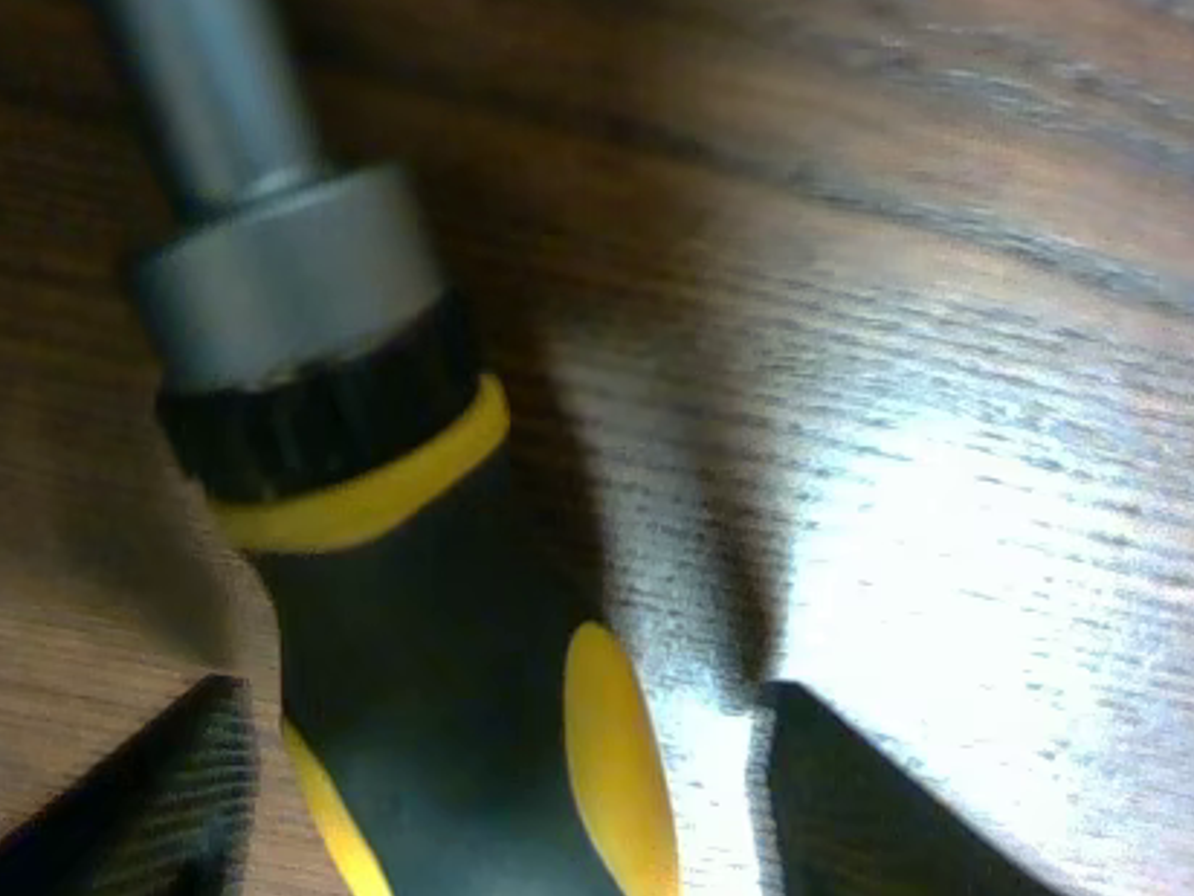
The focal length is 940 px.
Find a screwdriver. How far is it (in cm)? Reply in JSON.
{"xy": [468, 729], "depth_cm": 7.1}
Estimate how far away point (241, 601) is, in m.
0.102
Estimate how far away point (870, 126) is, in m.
0.077
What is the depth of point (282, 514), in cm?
6.6
